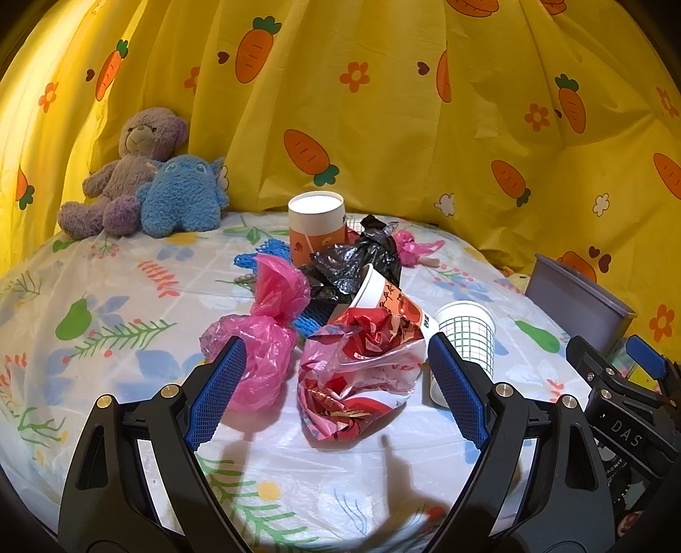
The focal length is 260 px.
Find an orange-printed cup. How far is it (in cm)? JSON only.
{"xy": [315, 214], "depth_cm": 22.4}
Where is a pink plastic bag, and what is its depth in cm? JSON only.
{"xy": [282, 289], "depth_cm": 17.2}
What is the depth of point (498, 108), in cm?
49.9
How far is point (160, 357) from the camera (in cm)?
18.3
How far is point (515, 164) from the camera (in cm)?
55.5
